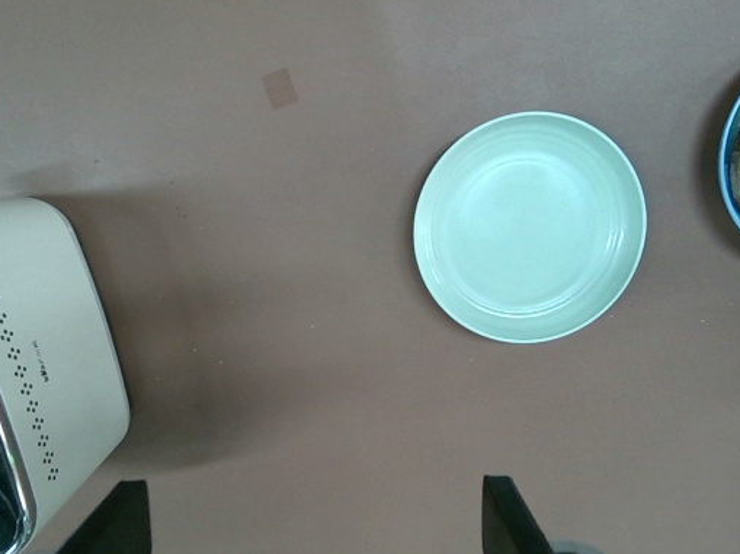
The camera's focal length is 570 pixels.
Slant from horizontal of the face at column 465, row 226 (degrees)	2
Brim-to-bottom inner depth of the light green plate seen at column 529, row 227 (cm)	1.2
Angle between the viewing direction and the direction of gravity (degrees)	12
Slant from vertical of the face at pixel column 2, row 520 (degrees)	88
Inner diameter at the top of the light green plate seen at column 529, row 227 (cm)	18.7
